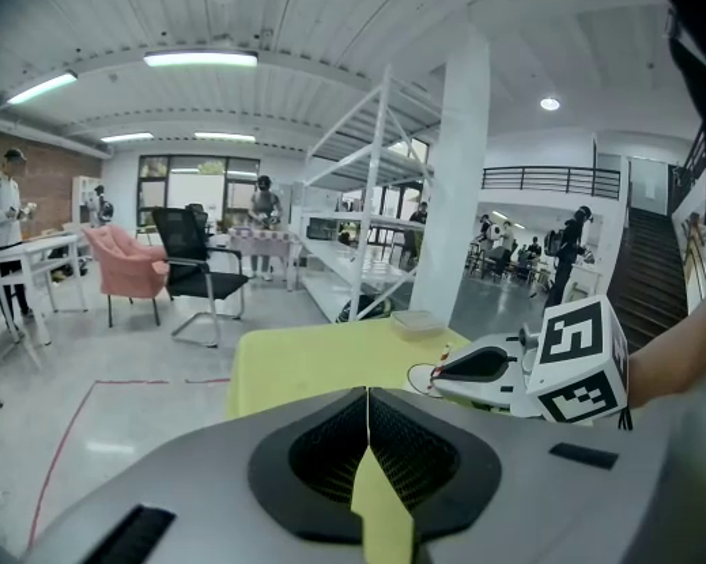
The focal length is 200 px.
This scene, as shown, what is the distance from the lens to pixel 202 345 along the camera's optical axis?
1.385m

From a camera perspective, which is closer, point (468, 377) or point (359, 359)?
point (468, 377)

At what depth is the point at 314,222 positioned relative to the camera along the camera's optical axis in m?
6.090

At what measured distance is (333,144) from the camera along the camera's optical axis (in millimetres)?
2169

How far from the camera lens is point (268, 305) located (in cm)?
234.3

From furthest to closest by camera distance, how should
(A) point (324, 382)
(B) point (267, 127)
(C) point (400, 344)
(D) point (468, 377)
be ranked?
(B) point (267, 127)
(C) point (400, 344)
(A) point (324, 382)
(D) point (468, 377)

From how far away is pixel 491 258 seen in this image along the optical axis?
13.720ft

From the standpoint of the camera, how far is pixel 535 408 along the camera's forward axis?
0.378ft

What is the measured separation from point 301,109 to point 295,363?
4311mm

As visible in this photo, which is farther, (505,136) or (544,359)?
(505,136)

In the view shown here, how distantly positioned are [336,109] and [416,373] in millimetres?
4163

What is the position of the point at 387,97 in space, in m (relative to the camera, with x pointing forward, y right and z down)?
(1.002, 0.191, -1.137)

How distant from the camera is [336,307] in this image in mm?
2073

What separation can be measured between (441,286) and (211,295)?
1.570 m

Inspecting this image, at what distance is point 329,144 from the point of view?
2188 millimetres

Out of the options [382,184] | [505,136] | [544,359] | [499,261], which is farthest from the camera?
[505,136]

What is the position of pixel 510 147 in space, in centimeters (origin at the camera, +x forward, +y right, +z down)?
(477.9, 490.5, -432.6)

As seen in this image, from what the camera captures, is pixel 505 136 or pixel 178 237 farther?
pixel 505 136

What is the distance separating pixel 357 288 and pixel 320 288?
1.335 m

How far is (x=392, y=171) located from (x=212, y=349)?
2.052m

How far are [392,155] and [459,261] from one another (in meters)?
0.856

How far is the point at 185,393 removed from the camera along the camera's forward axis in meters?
0.947

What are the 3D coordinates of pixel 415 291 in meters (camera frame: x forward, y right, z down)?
(1.478, 0.464, 0.071)
